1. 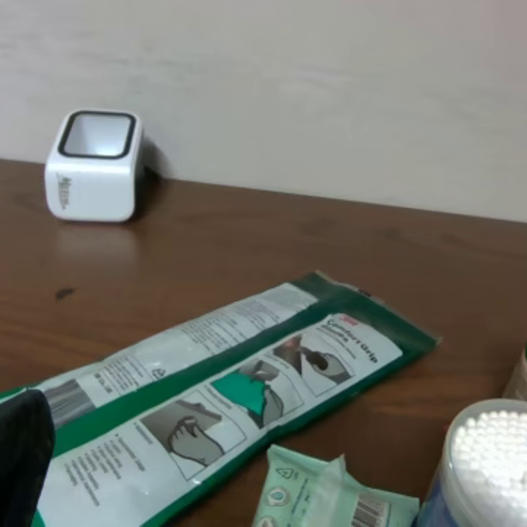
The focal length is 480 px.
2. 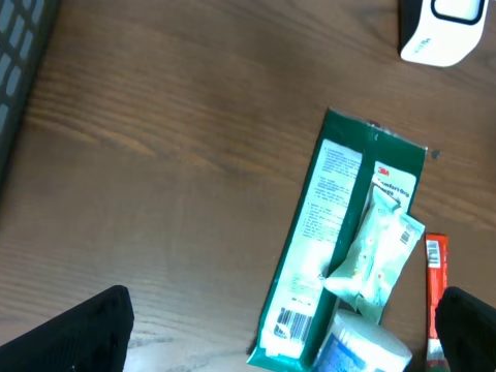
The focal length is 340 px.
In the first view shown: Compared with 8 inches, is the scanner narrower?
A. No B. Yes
B
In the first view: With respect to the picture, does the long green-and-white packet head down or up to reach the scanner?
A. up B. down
A
